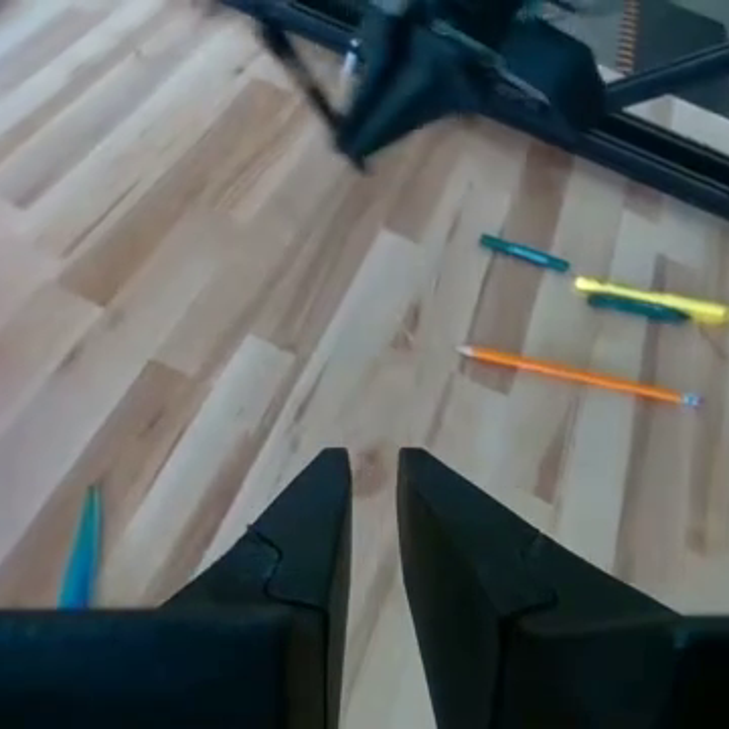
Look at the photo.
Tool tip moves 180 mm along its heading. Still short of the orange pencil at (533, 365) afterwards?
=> Yes.
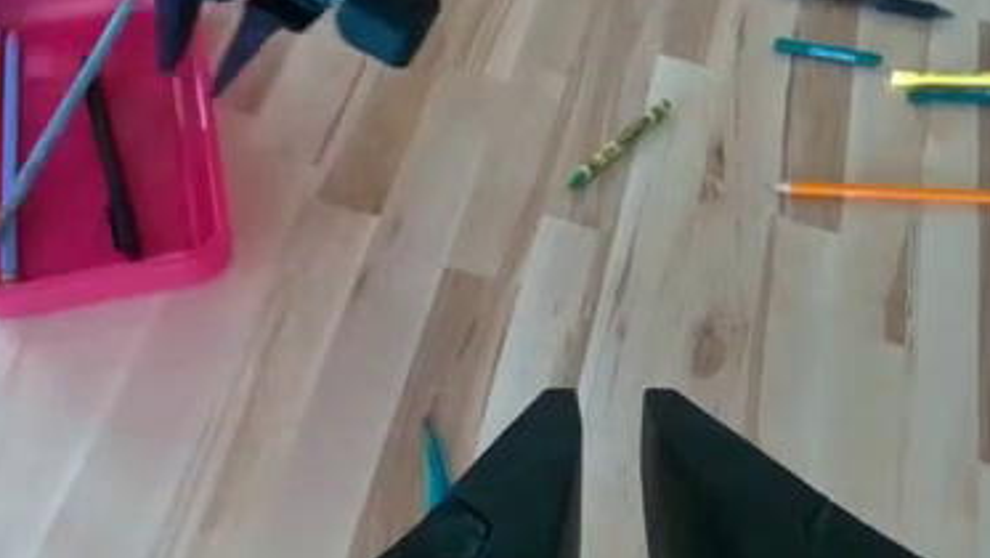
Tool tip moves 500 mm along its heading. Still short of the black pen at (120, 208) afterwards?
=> No.
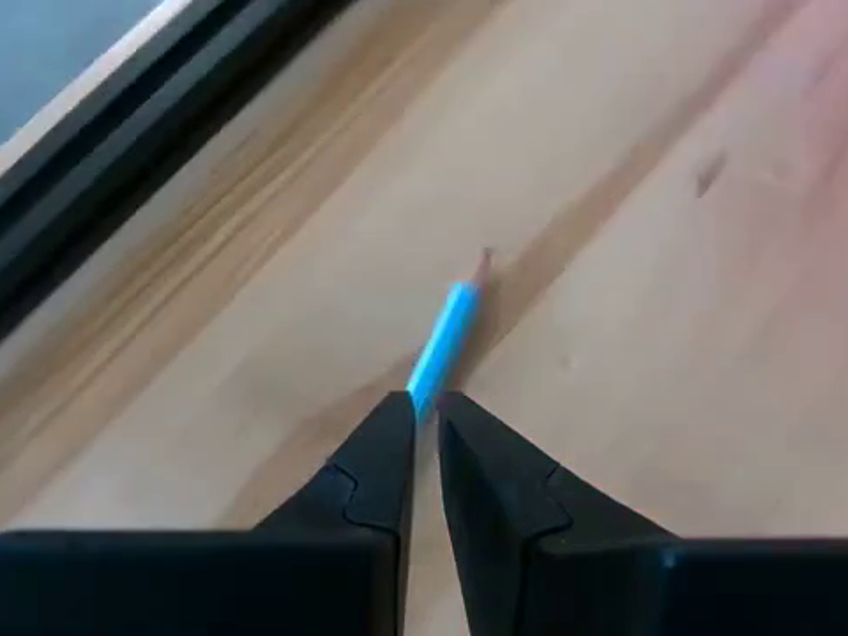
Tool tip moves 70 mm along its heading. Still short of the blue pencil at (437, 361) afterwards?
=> No.
